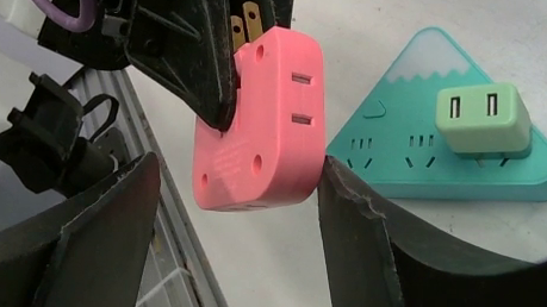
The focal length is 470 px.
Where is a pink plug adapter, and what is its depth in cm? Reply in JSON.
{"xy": [260, 164], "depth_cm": 14.1}
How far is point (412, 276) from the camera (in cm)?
6.1
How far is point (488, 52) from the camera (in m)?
0.35
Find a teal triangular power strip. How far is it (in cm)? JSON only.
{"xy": [390, 143], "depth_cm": 30.8}
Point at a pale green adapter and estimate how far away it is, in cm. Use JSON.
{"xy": [483, 119], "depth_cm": 23.3}
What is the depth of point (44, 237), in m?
0.08
